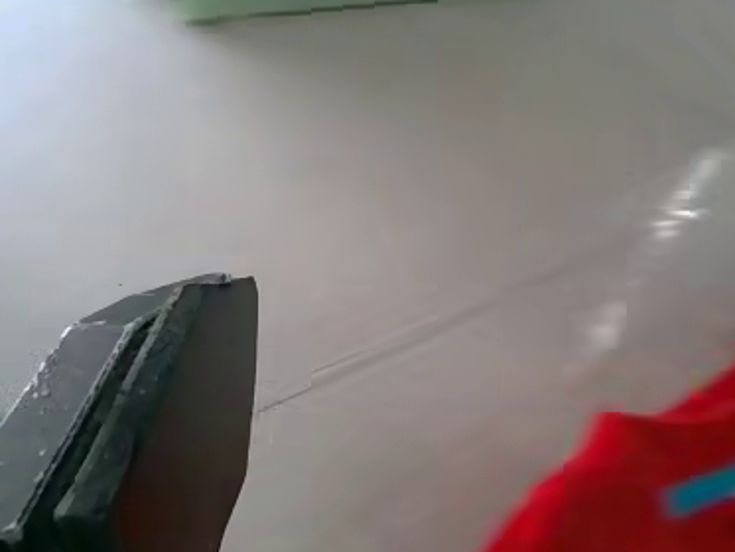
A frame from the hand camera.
Input: Can you tell how far the spot at pixel [48, 422] is from the camera? I need it in millimeters. Digits only.
Output: 64
Input: Can you tell how far the spot at pixel [387, 401] is from the camera? I need it in millimeters. Digits only.
Output: 184
Input: Can you tell how far the spot at pixel [479, 347] is from the camera? I need it in millimeters. Digits only.
Output: 204
Input: Can you tell how far the spot at pixel [556, 290] is from the camera? I need it in millimeters. Digits only.
Output: 224
Input: Can you tell how far the spot at pixel [170, 456] is from the camera? I need it in millimeters. Digits only.
Output: 69
Input: Can you tell how far the spot at pixel [46, 422] is from the camera? I need it in millimeters. Digits only.
Output: 64
Input: Say the depth of the spot at pixel [339, 361]. I need it in millimeters. Digits only.
Output: 189
